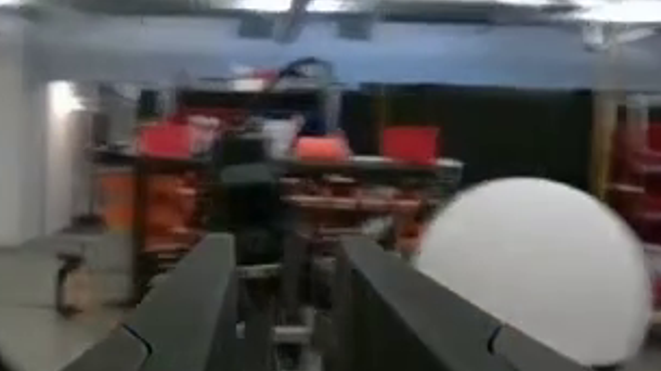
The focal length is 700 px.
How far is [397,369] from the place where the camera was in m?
0.081

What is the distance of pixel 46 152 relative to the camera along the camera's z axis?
519.5 cm

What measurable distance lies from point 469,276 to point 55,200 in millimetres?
5216

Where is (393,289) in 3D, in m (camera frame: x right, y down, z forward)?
(0.007, 0.012, 0.087)

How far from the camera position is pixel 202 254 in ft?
0.308

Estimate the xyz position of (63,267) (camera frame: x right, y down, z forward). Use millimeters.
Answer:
(-1956, 609, 4896)

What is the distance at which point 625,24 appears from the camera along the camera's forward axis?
17.081ft

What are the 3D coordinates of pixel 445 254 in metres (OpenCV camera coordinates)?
(0.099, 0.061, 0.658)

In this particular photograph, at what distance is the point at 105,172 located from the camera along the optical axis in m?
2.820

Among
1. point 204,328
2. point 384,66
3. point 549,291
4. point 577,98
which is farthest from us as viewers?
point 384,66

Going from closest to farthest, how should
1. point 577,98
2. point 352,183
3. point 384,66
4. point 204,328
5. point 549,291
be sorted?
point 204,328 < point 549,291 < point 352,183 < point 577,98 < point 384,66

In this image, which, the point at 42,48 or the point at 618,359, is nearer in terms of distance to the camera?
the point at 618,359

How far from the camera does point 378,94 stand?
15.722 ft

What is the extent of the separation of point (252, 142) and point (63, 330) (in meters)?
4.041

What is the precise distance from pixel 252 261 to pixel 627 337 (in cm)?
31.2

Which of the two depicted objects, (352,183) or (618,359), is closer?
(618,359)

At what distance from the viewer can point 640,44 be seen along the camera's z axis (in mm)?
5213

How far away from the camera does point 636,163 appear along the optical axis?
4.845 metres

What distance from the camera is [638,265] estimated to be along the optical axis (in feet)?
2.076

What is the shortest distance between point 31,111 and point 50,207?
0.786 m

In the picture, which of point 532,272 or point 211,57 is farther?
point 211,57

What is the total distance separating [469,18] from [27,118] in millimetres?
3412

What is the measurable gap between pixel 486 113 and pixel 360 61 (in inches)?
39.09
